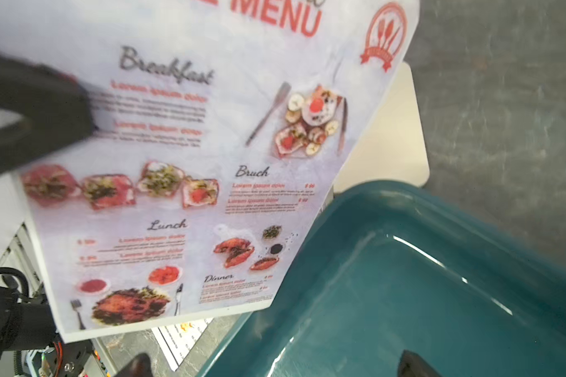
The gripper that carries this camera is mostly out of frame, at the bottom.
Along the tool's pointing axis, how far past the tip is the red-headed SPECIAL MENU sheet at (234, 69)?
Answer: 5.6 cm more.
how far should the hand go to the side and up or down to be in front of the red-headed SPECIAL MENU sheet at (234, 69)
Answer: Jog 1.6 cm left and 8.6 cm up.
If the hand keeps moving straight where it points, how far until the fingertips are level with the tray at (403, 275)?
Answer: 13.9 cm in the pointing direction.
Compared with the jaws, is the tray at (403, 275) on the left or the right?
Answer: My answer: right.
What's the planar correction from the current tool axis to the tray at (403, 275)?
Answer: Shift 11.4 cm right and 7.1 cm down.
